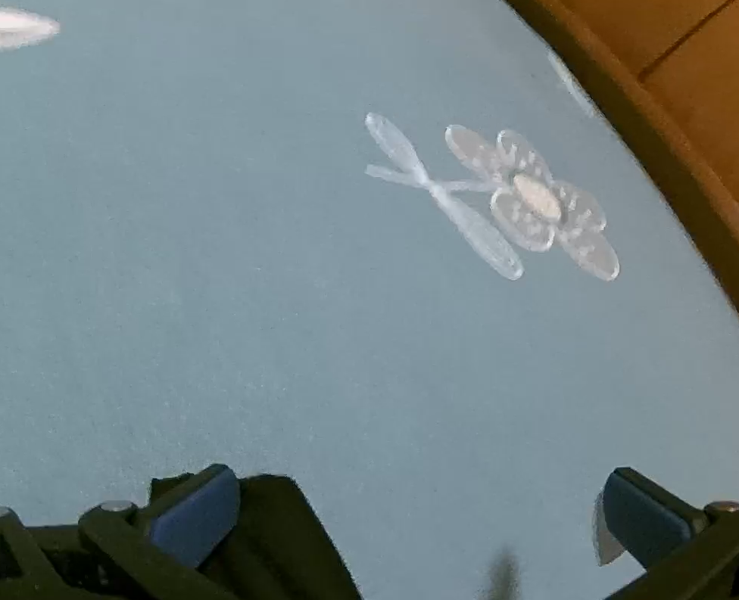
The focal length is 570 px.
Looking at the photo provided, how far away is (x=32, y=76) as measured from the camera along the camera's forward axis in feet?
0.672

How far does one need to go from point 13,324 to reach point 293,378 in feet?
0.325

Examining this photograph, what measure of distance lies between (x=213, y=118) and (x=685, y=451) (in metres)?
0.349

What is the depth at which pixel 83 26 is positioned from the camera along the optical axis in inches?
9.50

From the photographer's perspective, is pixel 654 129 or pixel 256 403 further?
pixel 654 129

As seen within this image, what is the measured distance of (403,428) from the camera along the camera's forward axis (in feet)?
0.694

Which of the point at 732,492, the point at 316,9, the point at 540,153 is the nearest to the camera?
the point at 732,492

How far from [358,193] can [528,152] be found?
23.9cm

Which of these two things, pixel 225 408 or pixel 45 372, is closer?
pixel 45 372

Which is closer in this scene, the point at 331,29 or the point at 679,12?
the point at 331,29

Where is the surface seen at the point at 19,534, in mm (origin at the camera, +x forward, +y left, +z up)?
(75, 60, -38)

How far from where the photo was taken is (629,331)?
0.371 meters

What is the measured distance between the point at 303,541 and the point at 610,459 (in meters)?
0.188

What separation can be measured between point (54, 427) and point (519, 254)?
0.282 m

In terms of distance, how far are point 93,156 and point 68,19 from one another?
0.109 m

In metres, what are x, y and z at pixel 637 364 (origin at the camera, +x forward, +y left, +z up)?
(0.351, -0.182, -0.043)

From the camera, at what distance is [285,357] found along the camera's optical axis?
0.201m

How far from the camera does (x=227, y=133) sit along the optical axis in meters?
0.255

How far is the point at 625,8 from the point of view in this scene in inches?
25.81

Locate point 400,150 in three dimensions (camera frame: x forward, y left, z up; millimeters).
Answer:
(337, -18, 92)

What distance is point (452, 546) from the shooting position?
0.624 ft

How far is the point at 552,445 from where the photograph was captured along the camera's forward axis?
25.3 centimetres

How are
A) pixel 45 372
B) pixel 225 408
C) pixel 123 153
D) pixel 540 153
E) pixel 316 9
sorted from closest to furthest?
pixel 45 372, pixel 225 408, pixel 123 153, pixel 316 9, pixel 540 153
